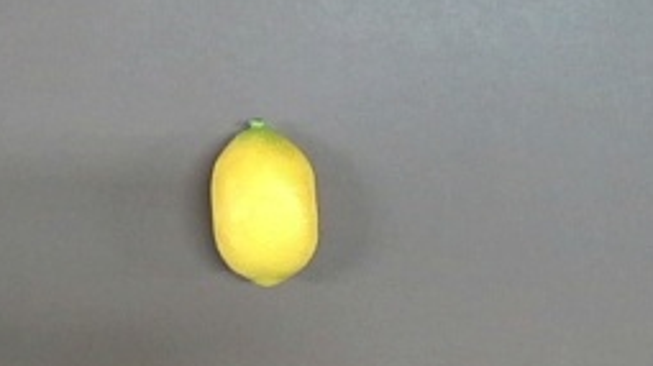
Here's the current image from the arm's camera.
[request] Guess how far the lemon is from the lens. I need it in cm. Tell me briefly.
[reply] The lemon sits about 53.0 centimeters away.
[request] Not the length, the width: how wide is the lemon? I need it in cm. Tell me briefly.
[reply] Looks like 5.8 centimeters.
